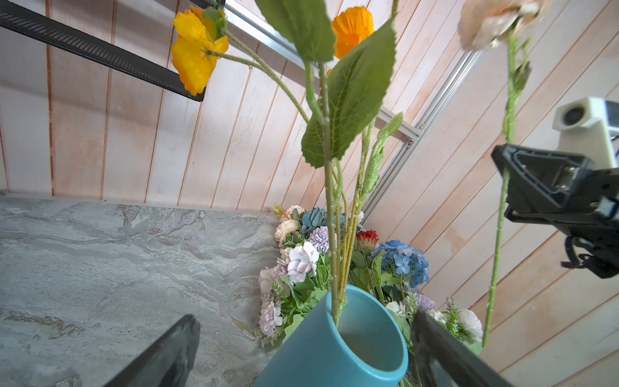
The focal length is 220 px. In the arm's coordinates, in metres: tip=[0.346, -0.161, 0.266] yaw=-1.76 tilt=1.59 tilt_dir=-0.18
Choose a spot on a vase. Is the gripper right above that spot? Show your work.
Vase: pixel (355, 363)
Spot straight below the gripper: below the picture
Offset right in the picture ≈ 0.055 m
Offset up in the picture ≈ 0.019 m
Picture right, in the arm's axes = (cos(yaw), sin(yaw)) = (cos(-1.76), sin(-1.76)) = (-0.188, -0.982)
Picture up, in the arm's axes = (-sin(yaw), cos(yaw)) = (0.982, -0.188)
Move = offset right × picture right + offset up × picture up = 0.055 × (-0.188, -0.982) + 0.019 × (0.982, -0.188) = (0.008, -0.058) m
Target = tip + move = (0.346, -0.161) + (0.008, -0.058) = (0.354, -0.219) m
Distance to move = √(0.008² + (-0.058)²) = 0.059 m
Lined up (within 0.02 m)? 0.059 ≥ 0.02, so no
